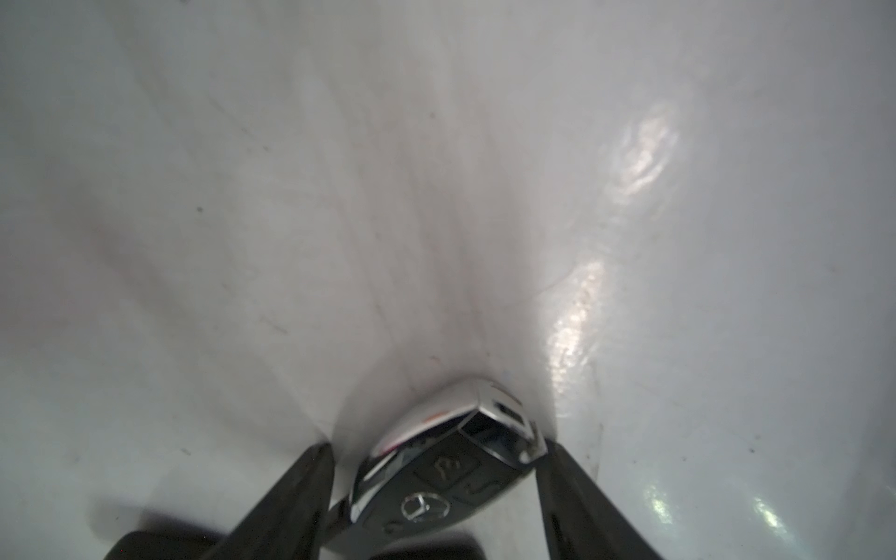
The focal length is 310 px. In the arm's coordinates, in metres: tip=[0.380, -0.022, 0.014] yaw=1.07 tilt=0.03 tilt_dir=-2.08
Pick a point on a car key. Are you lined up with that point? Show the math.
Car key: pixel (446, 465)
Spot straight below the gripper: (440, 458)
Error right in the image: about 0.002 m
Error up in the image: about 0.018 m (measured in the arm's xy plane; from this camera angle, the point appears below the landing spot)
Image right, in the arm's axes = (cos(yaw), sin(yaw)) = (cos(1.07), sin(1.07)) = (0.480, 0.877)
Image up, in the arm's axes = (-sin(yaw), cos(yaw)) = (-0.877, 0.480)
Move = error right * image right + error up * image up = 0.002 * (0.480, 0.877) + 0.018 * (-0.877, 0.480) = (-0.015, 0.010) m
New position = tip + move = (0.380, -0.022) + (-0.015, 0.010) = (0.365, -0.012) m
Distance to move = sqrt((-0.015)^2 + 0.010^2) = 0.018 m
Lined up (within 0.02 m)? 0.018 < 0.02, so yes
